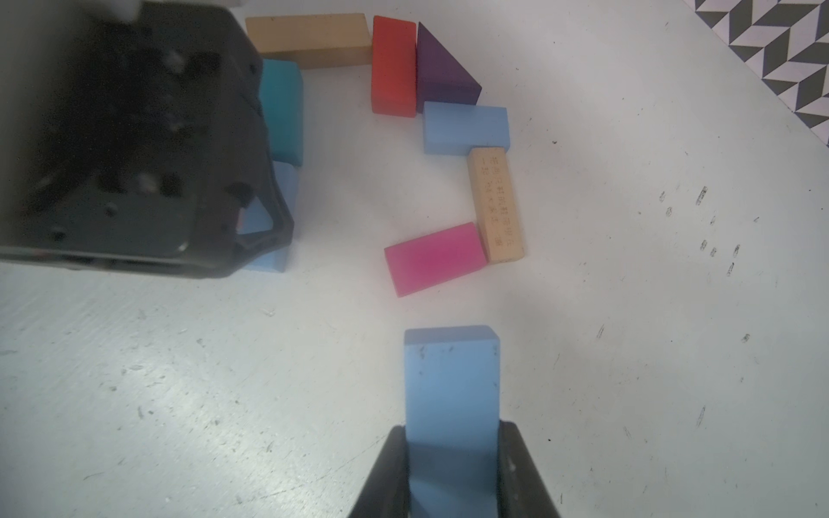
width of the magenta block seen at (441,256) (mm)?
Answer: 28 mm
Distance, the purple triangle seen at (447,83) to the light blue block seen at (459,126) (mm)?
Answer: 25 mm
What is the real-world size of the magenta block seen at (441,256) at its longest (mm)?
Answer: 58 mm
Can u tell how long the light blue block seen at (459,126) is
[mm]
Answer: 60 mm
